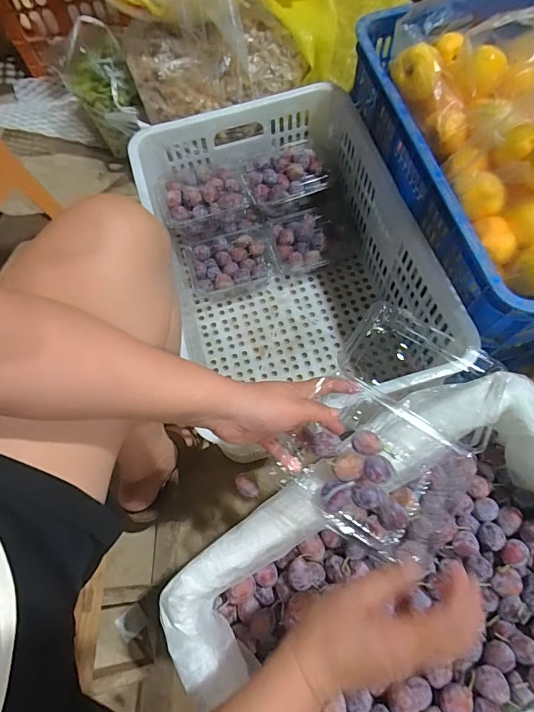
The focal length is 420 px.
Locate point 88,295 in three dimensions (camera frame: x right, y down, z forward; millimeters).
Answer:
(-153, -52, 359)

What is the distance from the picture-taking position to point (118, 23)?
3.432ft

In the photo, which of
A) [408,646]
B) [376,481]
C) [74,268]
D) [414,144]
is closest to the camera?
[408,646]

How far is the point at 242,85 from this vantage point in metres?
0.835

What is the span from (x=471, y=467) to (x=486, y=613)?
161mm

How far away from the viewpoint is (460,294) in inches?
24.84

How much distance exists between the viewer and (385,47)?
77.9 cm

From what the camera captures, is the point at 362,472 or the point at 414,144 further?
the point at 414,144

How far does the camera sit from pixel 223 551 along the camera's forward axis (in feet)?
1.437

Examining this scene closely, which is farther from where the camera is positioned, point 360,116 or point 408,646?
point 360,116

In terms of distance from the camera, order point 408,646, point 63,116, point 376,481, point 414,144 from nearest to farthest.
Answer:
point 408,646
point 376,481
point 414,144
point 63,116

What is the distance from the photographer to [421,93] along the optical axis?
25.89 inches

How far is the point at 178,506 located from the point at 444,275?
0.594 metres

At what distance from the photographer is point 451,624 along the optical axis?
11.81 inches

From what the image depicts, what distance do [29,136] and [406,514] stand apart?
123.1 centimetres

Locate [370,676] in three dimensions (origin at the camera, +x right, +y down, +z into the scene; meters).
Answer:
(0.074, 0.229, 0.301)

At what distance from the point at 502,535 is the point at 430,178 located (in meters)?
0.483

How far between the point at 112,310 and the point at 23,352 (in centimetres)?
8.9

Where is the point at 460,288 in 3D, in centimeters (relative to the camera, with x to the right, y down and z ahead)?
(29.2, -10.3, 63.6)

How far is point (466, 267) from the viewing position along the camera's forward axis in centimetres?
59.9

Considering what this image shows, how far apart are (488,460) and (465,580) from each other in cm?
26.2

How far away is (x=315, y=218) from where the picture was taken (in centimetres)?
91.5

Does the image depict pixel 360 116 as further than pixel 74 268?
Yes
